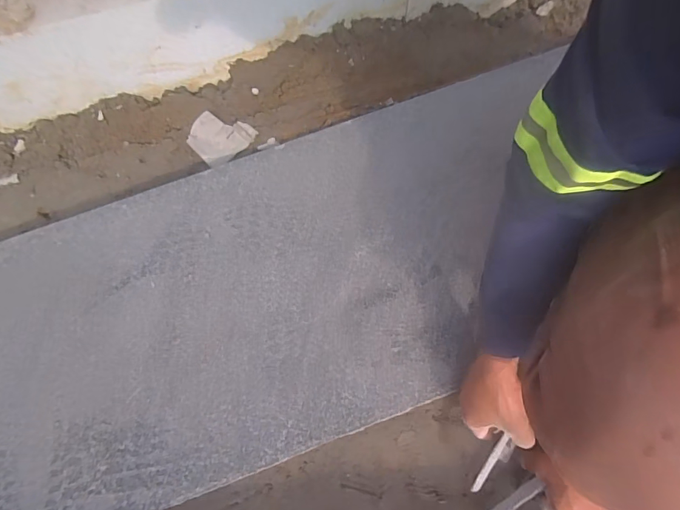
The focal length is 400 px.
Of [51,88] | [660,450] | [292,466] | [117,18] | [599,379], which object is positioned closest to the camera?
[660,450]

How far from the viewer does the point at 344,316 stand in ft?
2.089

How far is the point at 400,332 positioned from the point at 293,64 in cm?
56.5

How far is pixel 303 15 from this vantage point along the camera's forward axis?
75.0 cm

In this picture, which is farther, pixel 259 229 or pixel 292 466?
pixel 259 229

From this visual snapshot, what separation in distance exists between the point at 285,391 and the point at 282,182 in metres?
0.351

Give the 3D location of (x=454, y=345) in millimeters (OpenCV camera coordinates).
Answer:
(177, 139, 618)

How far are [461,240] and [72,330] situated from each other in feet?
2.122

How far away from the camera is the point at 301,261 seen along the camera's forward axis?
2.181ft

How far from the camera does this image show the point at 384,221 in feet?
2.227

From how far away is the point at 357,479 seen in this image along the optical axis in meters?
0.598

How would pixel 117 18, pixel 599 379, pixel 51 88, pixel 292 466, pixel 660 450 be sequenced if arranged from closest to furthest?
1. pixel 660 450
2. pixel 599 379
3. pixel 292 466
4. pixel 117 18
5. pixel 51 88

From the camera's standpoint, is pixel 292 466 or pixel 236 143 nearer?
pixel 292 466

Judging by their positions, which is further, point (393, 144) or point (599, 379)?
point (393, 144)

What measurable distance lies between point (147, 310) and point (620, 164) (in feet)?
2.129

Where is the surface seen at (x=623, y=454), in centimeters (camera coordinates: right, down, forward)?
(19.9, 14.0, 28.0)

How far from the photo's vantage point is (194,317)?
645mm

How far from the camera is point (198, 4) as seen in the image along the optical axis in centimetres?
67.7

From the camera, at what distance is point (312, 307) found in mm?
643

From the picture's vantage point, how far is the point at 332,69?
791 mm

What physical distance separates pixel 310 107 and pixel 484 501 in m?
0.719

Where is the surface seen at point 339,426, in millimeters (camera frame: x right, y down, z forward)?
(-1, 251, 590)

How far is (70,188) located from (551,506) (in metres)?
0.958
